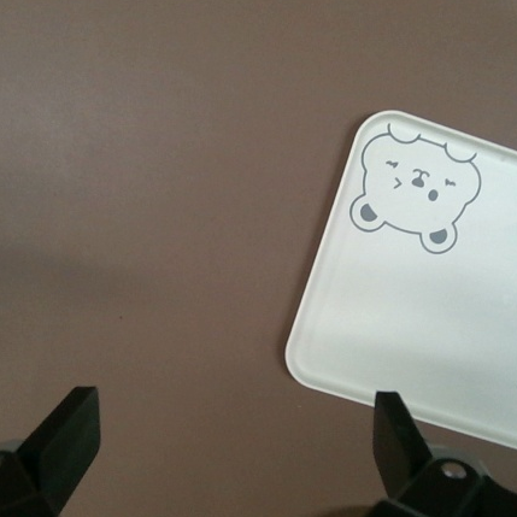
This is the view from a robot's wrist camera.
Prompt: The tray at (477, 286) closer than 69 cm to the fingertips?
a) Yes b) No
Response: a

